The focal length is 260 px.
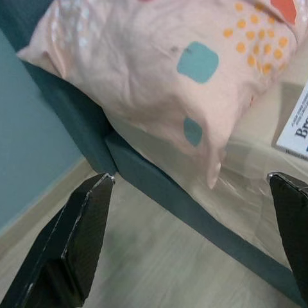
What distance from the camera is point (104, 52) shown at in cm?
39.1

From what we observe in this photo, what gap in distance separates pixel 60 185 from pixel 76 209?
0.755 meters

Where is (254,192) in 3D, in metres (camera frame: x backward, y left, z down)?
(-0.373, -0.147, 0.056)

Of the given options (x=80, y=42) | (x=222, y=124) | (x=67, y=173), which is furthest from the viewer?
(x=67, y=173)

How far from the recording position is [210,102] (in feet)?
1.049

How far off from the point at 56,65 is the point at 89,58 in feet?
0.234

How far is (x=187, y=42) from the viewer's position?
329 millimetres

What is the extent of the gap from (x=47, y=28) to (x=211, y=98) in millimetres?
294

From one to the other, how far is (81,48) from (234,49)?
0.229m

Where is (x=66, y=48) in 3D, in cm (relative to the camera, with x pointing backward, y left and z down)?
(-42.2, 13.7, -16.6)

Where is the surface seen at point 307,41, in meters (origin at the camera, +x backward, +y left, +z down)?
(-0.452, -0.278, -0.204)

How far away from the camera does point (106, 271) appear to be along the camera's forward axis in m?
0.684

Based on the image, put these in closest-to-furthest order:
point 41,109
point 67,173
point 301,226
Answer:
point 301,226 < point 41,109 < point 67,173

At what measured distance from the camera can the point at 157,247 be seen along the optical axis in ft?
2.295

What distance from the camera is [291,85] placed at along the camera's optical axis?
38.3 centimetres

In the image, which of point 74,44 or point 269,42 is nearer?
point 269,42

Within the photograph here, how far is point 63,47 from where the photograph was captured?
1.389 ft

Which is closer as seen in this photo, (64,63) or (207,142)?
(207,142)

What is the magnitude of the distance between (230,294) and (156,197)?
0.303 metres

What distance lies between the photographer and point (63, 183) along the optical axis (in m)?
0.793

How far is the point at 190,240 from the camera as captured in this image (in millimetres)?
697

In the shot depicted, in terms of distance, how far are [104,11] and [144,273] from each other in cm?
58.7

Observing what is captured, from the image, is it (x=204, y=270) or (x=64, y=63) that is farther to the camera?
(x=204, y=270)
